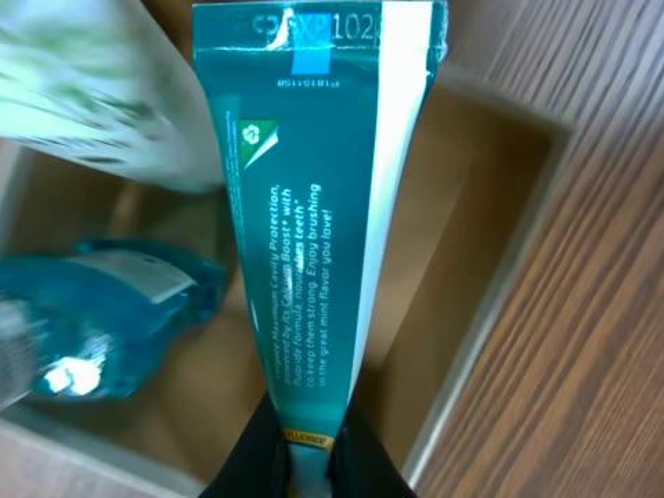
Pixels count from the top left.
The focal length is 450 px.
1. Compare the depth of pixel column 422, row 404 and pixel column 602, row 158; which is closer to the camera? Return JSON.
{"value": "pixel column 422, row 404"}
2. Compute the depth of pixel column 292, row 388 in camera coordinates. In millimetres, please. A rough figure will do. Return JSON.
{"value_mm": 69}
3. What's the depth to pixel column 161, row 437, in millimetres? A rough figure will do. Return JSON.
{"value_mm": 199}
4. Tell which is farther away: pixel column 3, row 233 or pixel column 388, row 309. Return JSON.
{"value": "pixel column 388, row 309"}
